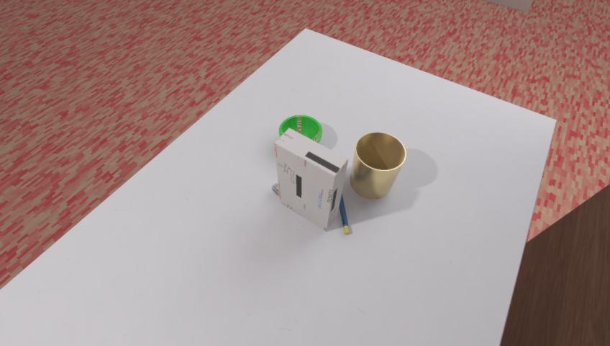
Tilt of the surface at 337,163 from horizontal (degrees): 0
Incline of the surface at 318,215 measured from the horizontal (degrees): 90
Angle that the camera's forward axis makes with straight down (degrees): 36
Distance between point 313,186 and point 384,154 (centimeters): 19.0
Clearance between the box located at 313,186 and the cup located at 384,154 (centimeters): 5.8
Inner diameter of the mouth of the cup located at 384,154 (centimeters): 7.9
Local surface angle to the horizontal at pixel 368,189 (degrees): 88
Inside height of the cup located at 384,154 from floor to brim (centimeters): 8.4
